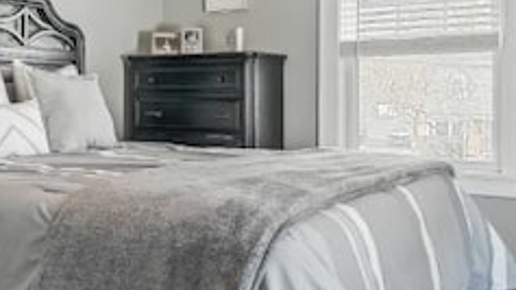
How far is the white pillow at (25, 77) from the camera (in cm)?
333.4
